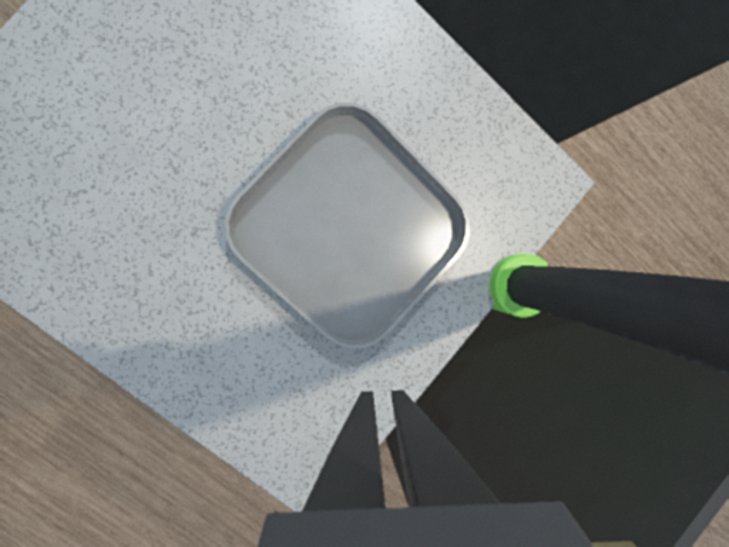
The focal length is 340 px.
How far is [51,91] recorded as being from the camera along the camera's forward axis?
415 mm

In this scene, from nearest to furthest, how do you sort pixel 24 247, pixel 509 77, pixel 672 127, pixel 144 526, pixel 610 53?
pixel 24 247
pixel 610 53
pixel 509 77
pixel 144 526
pixel 672 127

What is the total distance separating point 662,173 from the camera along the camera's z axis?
138.6 cm

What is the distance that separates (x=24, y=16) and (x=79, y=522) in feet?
4.966

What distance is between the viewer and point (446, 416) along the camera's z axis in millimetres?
893

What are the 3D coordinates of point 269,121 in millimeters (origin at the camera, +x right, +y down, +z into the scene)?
(-125, -200, 447)

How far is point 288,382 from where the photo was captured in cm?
46.6

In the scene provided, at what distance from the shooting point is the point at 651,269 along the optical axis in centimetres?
140.0

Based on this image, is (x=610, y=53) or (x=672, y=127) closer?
(x=610, y=53)

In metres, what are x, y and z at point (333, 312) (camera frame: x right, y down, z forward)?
(-0.042, 0.054, 0.466)

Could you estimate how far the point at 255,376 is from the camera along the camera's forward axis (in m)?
0.460

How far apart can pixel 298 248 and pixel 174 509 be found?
1.298m

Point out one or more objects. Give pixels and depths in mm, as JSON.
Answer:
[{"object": "tray", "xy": [348, 225], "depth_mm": 463}]

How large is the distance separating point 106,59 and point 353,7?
1.051 feet

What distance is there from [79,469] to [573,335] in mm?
1590

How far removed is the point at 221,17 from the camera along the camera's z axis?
43.4 cm

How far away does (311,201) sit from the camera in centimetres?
45.5

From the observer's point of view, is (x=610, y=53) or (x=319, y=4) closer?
(x=319, y=4)
